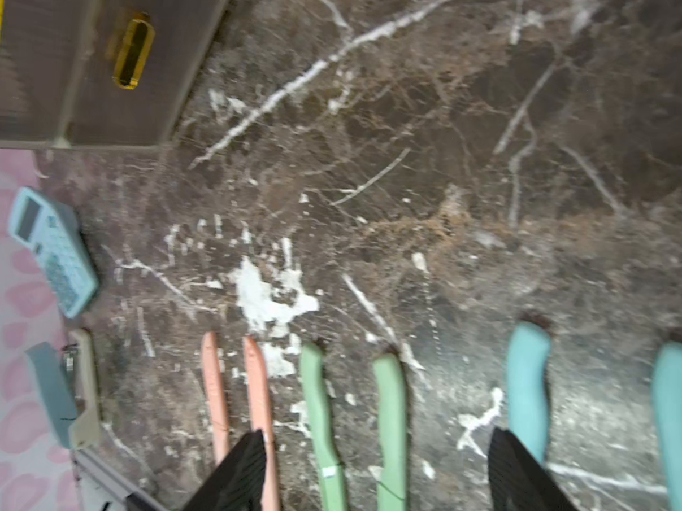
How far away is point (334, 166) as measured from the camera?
24.5cm

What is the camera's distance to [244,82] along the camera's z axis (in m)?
0.286

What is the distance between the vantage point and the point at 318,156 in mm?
252

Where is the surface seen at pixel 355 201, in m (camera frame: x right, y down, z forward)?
(0.010, -0.032, 0.239)

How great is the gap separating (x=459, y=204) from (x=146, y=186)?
13.18 inches

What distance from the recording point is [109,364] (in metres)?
0.536

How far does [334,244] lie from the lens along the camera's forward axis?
0.256 m

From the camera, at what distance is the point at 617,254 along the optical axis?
15.5 centimetres

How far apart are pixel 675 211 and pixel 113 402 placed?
632mm

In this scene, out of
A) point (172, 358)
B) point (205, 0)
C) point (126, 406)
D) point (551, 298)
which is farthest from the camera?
point (126, 406)

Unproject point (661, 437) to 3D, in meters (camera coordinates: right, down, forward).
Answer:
(0.138, 0.073, 0.154)

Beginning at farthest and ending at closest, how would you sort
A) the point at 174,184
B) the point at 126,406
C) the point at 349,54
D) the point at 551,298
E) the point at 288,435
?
1. the point at 126,406
2. the point at 174,184
3. the point at 288,435
4. the point at 349,54
5. the point at 551,298

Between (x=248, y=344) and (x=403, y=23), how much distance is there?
0.819 feet

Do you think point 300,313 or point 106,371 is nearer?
point 300,313

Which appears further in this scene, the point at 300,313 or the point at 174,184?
the point at 174,184

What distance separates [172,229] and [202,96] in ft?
0.416

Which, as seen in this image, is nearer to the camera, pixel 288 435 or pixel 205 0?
pixel 205 0

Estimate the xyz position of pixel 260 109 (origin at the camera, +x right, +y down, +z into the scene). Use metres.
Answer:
(-0.058, -0.100, 0.281)

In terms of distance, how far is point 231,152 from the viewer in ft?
1.015

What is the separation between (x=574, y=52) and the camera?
0.500 feet

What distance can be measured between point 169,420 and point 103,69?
1.125ft

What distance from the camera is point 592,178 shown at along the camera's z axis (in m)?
0.156

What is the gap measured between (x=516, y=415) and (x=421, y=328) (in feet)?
0.211
